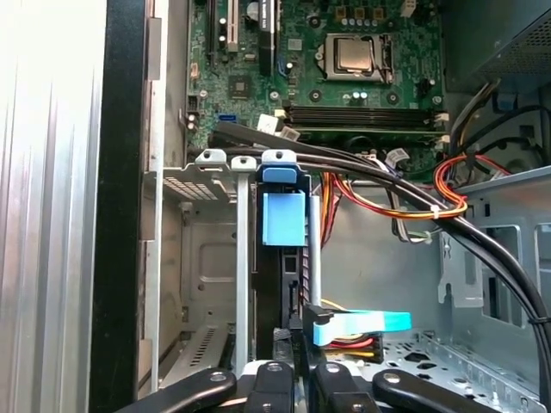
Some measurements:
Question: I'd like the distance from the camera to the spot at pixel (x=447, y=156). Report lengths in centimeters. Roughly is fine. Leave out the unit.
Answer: 31

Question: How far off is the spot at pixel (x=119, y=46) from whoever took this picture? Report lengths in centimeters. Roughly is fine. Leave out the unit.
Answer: 15

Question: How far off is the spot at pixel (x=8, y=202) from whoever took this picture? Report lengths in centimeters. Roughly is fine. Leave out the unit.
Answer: 32

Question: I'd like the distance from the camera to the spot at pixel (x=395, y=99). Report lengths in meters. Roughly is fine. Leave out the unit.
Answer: 0.32

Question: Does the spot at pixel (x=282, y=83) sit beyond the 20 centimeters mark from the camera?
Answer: Yep

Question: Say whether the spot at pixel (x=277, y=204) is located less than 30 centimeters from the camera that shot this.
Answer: Yep

